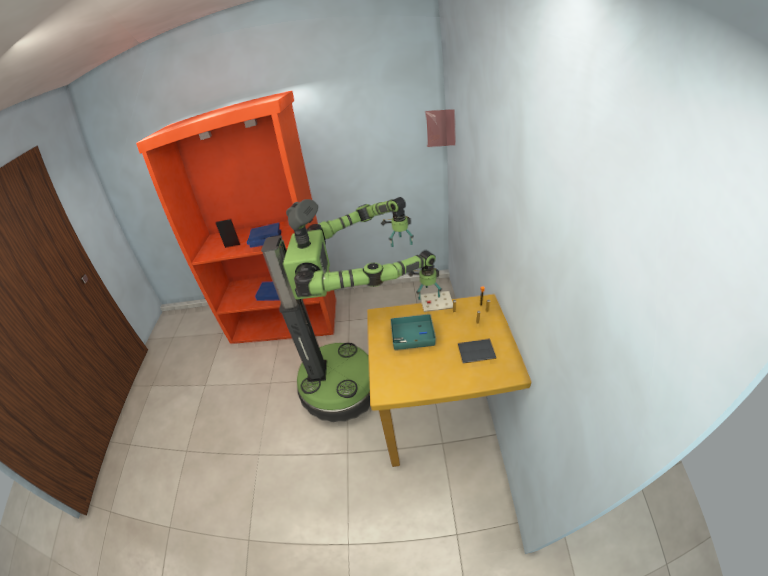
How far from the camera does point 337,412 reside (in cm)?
209.3

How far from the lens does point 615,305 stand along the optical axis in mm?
739

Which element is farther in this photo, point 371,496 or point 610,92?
point 371,496

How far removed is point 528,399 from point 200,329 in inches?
114.91

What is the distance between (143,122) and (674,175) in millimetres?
3196

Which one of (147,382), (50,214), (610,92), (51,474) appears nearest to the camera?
(610,92)

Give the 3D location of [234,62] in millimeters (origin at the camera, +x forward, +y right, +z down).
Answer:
(1959, -1069, -1613)

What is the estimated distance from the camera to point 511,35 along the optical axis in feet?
3.248

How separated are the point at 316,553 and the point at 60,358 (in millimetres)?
2225

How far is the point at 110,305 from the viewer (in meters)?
2.387

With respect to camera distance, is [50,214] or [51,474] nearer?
[51,474]

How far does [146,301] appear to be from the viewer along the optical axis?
303.9 centimetres

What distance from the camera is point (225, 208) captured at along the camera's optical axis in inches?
97.09

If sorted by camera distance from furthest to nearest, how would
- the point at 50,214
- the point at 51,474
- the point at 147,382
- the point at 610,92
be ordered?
the point at 147,382 > the point at 50,214 > the point at 51,474 > the point at 610,92

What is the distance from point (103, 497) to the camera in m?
1.661

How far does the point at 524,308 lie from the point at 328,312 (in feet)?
5.469

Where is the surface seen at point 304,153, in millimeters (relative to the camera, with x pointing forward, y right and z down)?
(2471, -607, -1028)

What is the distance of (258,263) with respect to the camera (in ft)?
9.233

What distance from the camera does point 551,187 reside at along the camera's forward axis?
100.8 centimetres

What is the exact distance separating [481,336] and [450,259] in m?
1.544

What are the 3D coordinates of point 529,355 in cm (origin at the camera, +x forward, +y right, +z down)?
(138.3, 62.5, 29.0)

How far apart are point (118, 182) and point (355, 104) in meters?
2.231

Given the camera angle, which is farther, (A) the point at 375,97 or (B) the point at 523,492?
(A) the point at 375,97
